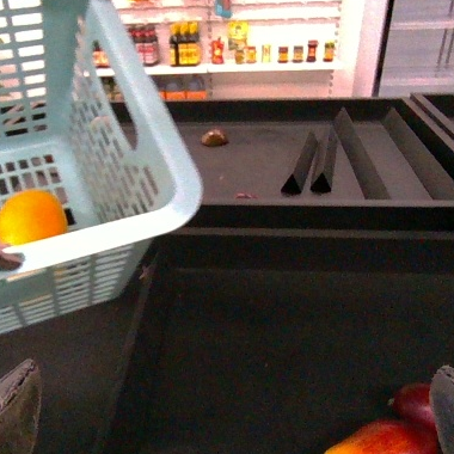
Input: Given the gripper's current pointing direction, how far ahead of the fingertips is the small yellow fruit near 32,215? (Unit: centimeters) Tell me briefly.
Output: 29.5 cm from the fingertips.
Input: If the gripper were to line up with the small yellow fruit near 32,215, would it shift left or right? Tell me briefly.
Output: left
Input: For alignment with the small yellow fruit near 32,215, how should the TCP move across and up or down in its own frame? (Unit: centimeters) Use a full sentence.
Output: Move the gripper 14.6 cm to the left and 8.7 cm down.
